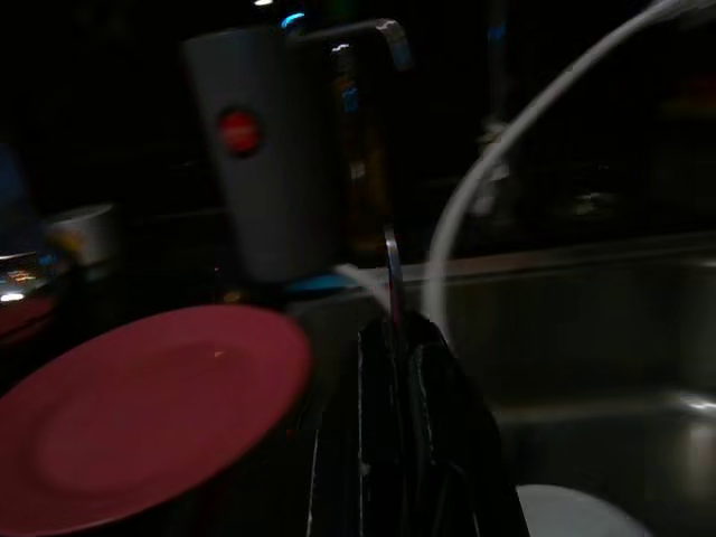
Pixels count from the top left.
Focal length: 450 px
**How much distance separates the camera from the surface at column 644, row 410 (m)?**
about 0.500 meters

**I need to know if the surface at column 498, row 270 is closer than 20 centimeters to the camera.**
nope

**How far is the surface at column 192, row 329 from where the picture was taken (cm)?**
about 38.6 centimeters

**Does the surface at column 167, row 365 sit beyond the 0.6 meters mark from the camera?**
nope

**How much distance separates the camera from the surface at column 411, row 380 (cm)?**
about 7.8 centimeters

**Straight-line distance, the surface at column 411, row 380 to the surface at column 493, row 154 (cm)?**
about 35.3 centimeters

